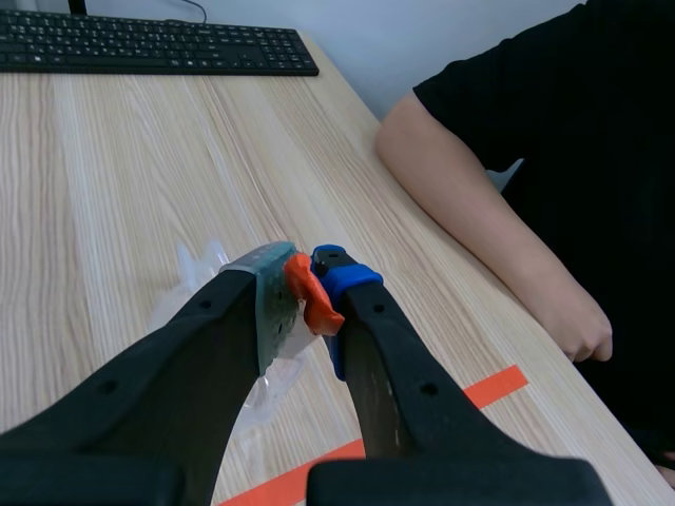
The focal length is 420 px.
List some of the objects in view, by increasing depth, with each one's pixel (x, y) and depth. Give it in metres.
- orange tape strip: [289, 488], 0.275 m
- black keyboard: [47, 42], 0.484 m

